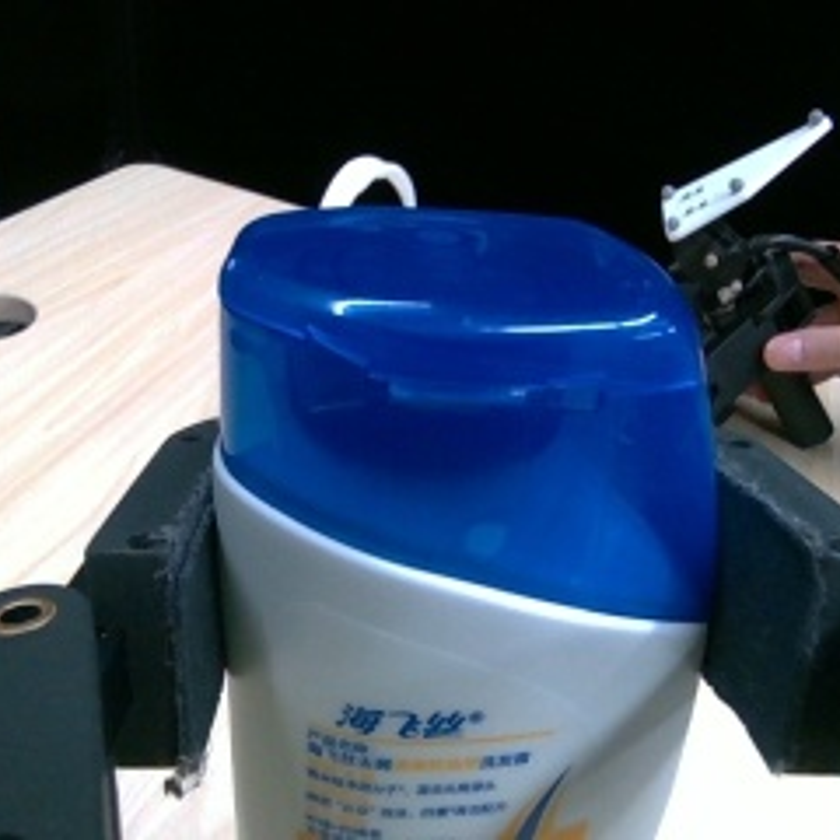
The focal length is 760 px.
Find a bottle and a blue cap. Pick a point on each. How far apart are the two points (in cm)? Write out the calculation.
Bottle: at (467, 533), depth ≈ 7.1 cm
Blue cap: at (467, 425), depth ≈ 6.8 cm
Difference in the image plane ≈ 1.0 cm
Depth difference = 7.1 - 6.8 = 0.3 cm
Distance = sqrt(difference in the image plane^2 + depth difference^2) = sqrt(1.0^2 + 0.3^2) = 1.0 cm
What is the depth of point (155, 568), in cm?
7.0
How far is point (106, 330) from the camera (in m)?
0.436
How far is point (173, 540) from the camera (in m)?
0.073
